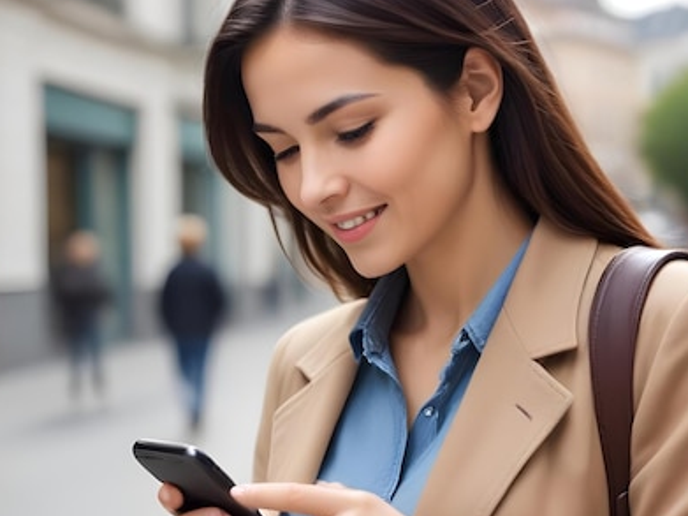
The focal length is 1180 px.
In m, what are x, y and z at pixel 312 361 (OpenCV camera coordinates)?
(-0.05, 0.17, 1.90)

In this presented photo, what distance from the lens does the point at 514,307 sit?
1594 mm

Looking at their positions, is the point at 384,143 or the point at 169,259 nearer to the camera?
the point at 384,143

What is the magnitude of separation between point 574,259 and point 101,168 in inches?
756

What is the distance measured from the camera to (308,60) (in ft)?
4.95

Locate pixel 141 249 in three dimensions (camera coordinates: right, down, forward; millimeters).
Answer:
(-3552, -152, 20967)

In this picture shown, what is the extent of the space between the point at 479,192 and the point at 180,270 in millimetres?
9480

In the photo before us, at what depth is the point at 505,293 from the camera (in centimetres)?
168

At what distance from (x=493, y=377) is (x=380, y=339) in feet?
1.06

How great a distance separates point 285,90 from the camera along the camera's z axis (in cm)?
153

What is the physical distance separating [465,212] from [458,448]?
373 mm

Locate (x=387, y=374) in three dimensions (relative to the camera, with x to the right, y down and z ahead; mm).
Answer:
(66, 173, 1760)

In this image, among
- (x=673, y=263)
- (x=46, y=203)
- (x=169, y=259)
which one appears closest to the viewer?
(x=673, y=263)

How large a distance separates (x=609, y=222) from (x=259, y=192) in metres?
0.58

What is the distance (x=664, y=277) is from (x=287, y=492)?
55cm

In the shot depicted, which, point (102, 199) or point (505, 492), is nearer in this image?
point (505, 492)

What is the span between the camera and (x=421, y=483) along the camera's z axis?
1559 millimetres

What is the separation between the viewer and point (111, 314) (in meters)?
20.1

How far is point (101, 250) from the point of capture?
65.5 feet

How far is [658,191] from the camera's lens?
79.3m

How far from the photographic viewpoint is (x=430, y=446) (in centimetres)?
161

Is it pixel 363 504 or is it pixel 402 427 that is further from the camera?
pixel 402 427

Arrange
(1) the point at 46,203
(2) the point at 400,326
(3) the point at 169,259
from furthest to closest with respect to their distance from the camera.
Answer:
(3) the point at 169,259 → (1) the point at 46,203 → (2) the point at 400,326
